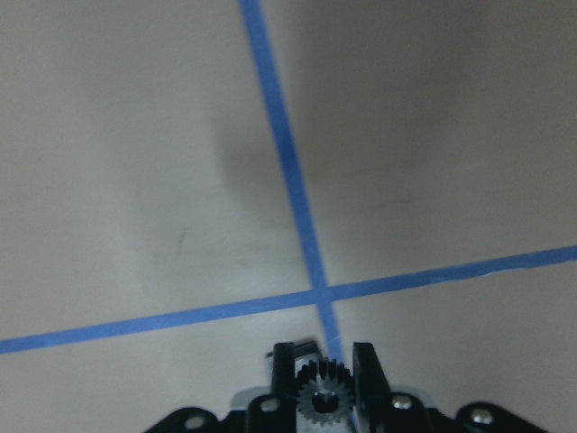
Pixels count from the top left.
### I need to know which is nearer the camera, the spot at (x=343, y=384) or the spot at (x=174, y=85).
The spot at (x=343, y=384)

### Depth of the spot at (x=238, y=47) from the viewer? A rough figure will do. Don't use digits.
Twenty centimetres

### the depth at the spot at (x=535, y=187)? A rough figure will do. Don't use digits.
Twenty-three centimetres

### Let me know the depth of the spot at (x=376, y=282). A rough figure will do. Don't use digits.
Twenty-five centimetres

### Give the depth of the spot at (x=309, y=67) relative to the camera. A rough figure will do. Don't use digits.
Twenty-one centimetres

### How much distance lies between the spot at (x=343, y=384) and the spot at (x=217, y=153), point to point? A rough figure will do. Don't use digits.
Fourteen centimetres

### How far away does the spot at (x=217, y=153) sit from the point where this was shot? A rough figure will do. Don't use digits.
Twenty-two centimetres

